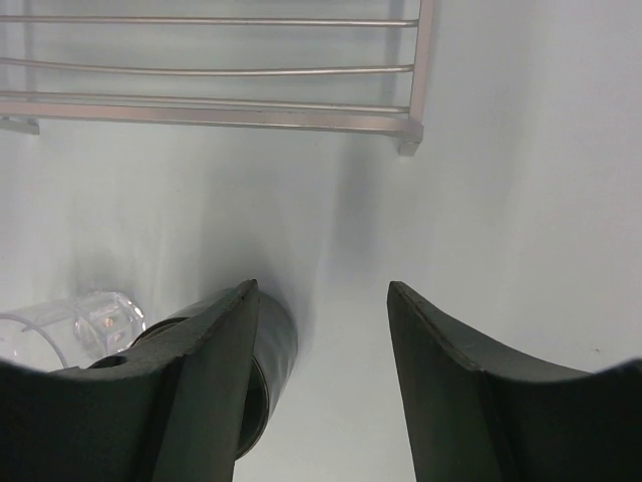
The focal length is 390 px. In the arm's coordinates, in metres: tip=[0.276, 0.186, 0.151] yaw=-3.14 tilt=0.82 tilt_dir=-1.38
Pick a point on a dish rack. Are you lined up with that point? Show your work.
Dish rack: at (25, 105)
Spot straight below the gripper: (361, 250)
Gap right in the picture ≈ -0.169 m
Gap up in the picture ≈ 0.086 m
Picture right, in the arm's axes = (cos(yaw), sin(yaw)) = (cos(-3.14), sin(-3.14)) = (-1.000, -0.002)
Picture up, in the arm's axes = (-sin(yaw), cos(yaw)) = (0.002, -1.000)
Move = gap right * picture right + gap up * picture up = -0.169 * (-1.000, -0.002) + 0.086 * (0.002, -1.000) = (0.169, -0.086) m
New position = tip + move = (0.276, 0.186) + (0.169, -0.086) = (0.445, 0.100) m
Distance to move = sqrt(0.169^2 + (-0.086)^2) = 0.190 m
Lined up (within 0.02 m)? 0.190 >= 0.02, so no
